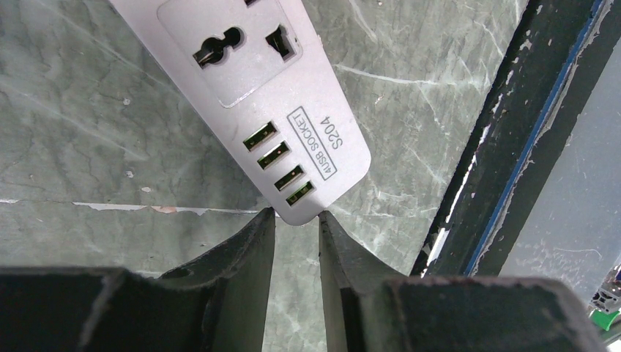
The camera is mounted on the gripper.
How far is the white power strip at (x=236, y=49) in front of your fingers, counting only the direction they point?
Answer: 1.3 cm
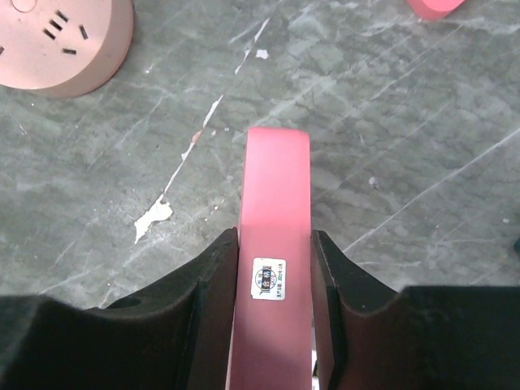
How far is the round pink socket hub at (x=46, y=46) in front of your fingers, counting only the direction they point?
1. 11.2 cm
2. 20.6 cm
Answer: 1.
